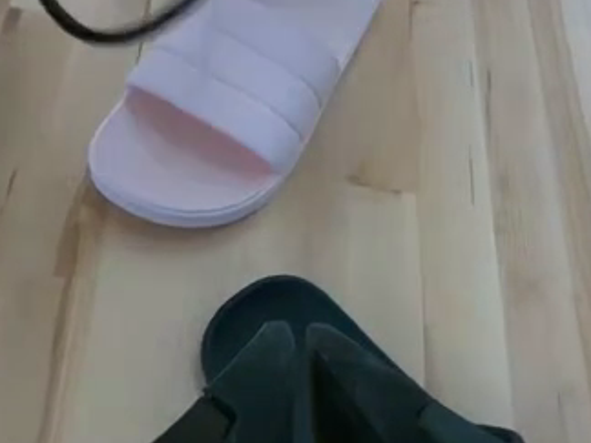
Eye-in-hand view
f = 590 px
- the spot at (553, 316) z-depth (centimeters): 34.3
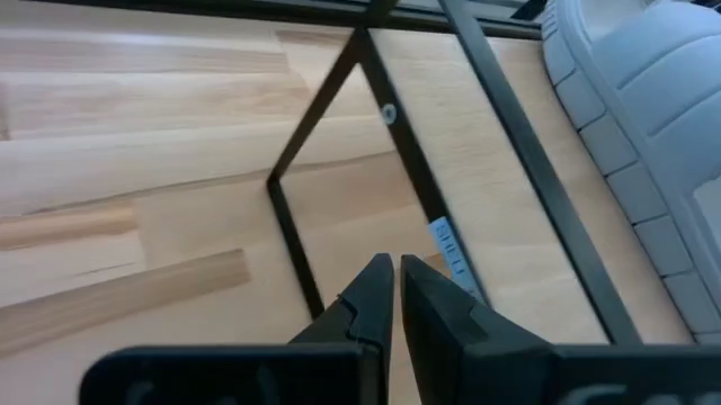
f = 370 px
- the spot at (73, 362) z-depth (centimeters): 17.2
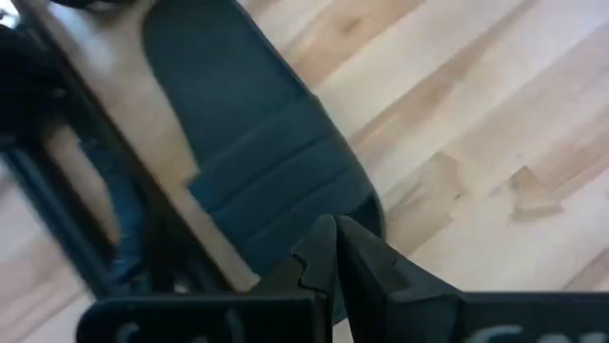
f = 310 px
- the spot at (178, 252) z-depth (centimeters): 19.6
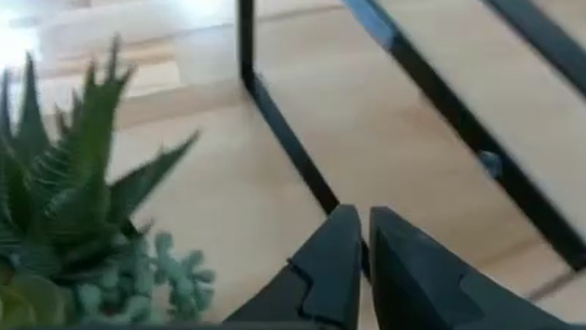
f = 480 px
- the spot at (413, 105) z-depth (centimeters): 31.1
